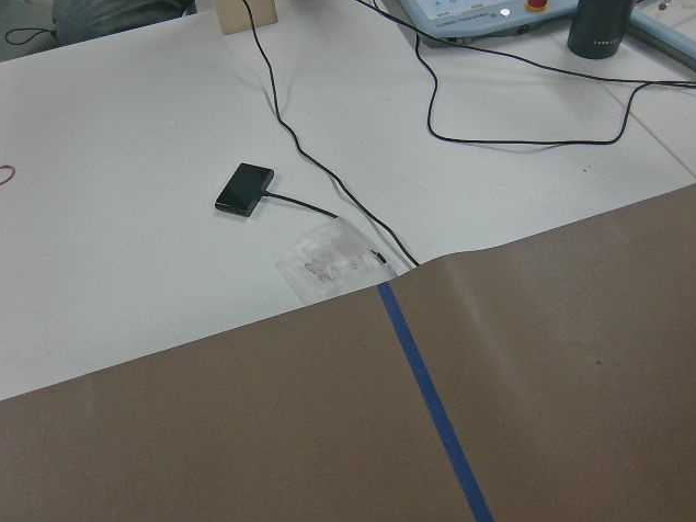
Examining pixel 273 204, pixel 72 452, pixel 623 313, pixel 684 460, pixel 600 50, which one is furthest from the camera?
pixel 600 50

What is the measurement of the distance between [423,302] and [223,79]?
1.716ft

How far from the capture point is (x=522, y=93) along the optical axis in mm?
682

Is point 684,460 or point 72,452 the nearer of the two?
point 684,460

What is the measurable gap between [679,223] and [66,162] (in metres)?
0.697

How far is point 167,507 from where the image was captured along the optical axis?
1.070 feet

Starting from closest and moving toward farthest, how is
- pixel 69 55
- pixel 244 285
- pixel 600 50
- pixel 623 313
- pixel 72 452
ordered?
1. pixel 72 452
2. pixel 623 313
3. pixel 244 285
4. pixel 600 50
5. pixel 69 55

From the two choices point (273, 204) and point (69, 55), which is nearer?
point (273, 204)

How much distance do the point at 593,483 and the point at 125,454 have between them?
30.6cm

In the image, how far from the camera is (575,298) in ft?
1.272

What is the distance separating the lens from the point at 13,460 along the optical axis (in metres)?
0.352

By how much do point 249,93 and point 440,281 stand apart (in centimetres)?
46.1

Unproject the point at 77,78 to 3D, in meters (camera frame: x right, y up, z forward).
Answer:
(-0.415, 0.280, 0.779)

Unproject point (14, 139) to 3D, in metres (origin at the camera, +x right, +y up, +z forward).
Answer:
(-0.462, 0.168, 0.704)

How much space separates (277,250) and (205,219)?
0.103 metres

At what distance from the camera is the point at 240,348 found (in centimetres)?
38.8

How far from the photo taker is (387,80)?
2.364 feet

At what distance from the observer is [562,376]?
1.160ft

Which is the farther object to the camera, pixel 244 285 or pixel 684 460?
pixel 244 285

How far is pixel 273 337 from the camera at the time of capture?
0.390 metres

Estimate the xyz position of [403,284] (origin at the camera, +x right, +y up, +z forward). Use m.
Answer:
(0.045, -0.019, 0.407)

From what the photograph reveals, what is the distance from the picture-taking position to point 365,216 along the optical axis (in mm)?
578

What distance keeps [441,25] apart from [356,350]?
0.558 m
